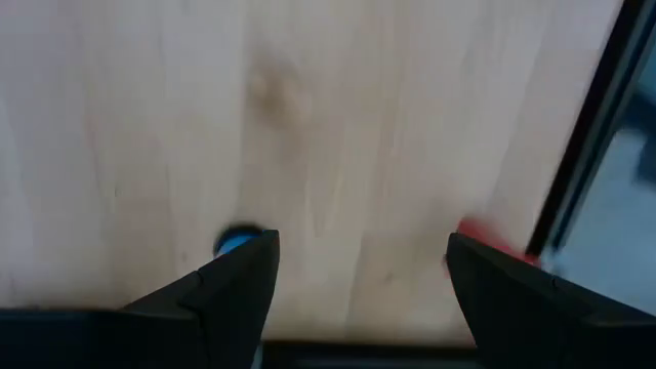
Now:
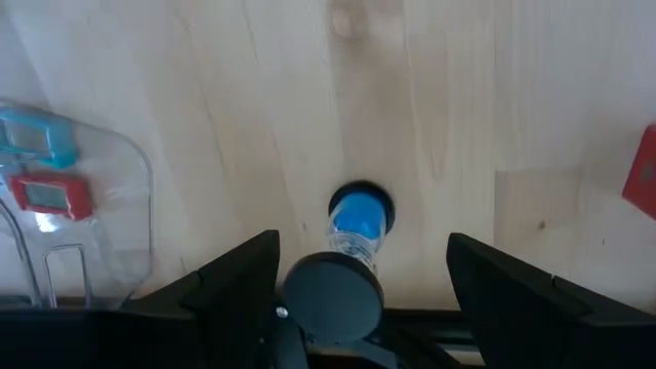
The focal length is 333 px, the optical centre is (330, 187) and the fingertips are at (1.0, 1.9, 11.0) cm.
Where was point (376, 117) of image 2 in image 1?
[274, 173]
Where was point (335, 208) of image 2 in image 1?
[223, 245]
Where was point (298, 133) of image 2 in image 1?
[196, 171]
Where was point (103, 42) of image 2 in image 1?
out of view
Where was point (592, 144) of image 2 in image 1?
[428, 222]
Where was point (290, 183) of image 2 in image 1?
[177, 216]
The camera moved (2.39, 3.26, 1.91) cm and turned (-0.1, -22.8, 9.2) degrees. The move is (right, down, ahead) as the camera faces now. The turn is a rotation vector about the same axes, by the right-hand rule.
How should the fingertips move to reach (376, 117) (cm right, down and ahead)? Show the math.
Match in image 1: (274, 173)
Lens distortion: small
Corrected for the turn = (274, 173) rotated by (0.1, 22.8, -9.2) degrees = (406, 171)
Disparity in y = 171 − 117 = 54 px
Pixels from centre = 171 − 187 = -16 px
Depth = (focal length × move down − pixels from centre × move ahead) ÷ disparity = (333 × 3.26 − (-16) × 1.91) ÷ 54 = (1085.58 − (-30.56)) ÷ 54 = 1116.14 ÷ 54 = 20.7 cm
Right of the camera = (x − centre x) × depth ÷ focal length = (376 − 330) × 20.7 ÷ 333 = 2.9 cm
Down from the camera = (y − centre y) × depth ÷ focal length = (117 − 187) × 20.7 ÷ 333 = -4.4 cm
Offset = (right, down, depth) − fingertips = (2.9, -4.4, 20.7) − (1.0, 1.9, 11.0) = (1.9, -6.3, 9.7) cm
Between the fingers? no
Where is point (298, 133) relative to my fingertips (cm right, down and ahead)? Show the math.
Match in image 1: (196, 171)
Lens distortion: small
Corrected for the turn = (196, 171) rotated by (0.1, 22.8, -9.2) degrees = (334, 181)
Disparity in y = 181 − 133 = 48 px
Pixels from centre = 181 − 187 = -6 px
Depth = (focal length × move down − pixels from centre × move ahead) ÷ disparity = (333 × 3.26 − (-6) × 1.91) ÷ 48 = (1085.58 − (-11.46)) ÷ 48 = 1097.04 ÷ 48 = 22.9 cm
Right of the camera = (x − centre x) × depth ÷ focal length = (298 − 330) × 22.9 ÷ 333 = -2.2 cm
Down from the camera = (y − centre y) × depth ÷ focal length = (133 − 187) × 22.9 ÷ 333 = -3.7 cm
Offset = (right, down, depth) − fingertips = (-2.2, -3.7, 22.9) − (1.0, 1.9, 11.0) = (-3.2, -5.6, 11.9) cm
Between the fingers? no
